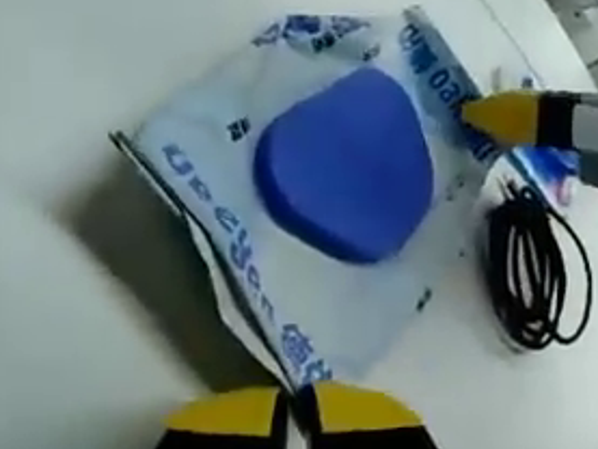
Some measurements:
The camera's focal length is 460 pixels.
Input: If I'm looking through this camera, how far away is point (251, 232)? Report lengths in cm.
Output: 13.8 cm
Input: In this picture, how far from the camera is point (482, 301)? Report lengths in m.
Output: 0.242 m
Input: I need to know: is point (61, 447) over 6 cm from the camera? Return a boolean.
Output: true
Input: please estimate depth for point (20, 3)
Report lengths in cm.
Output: 11.6 cm
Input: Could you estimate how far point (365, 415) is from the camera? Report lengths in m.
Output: 0.095 m
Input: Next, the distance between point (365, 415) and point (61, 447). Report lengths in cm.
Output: 7.7 cm
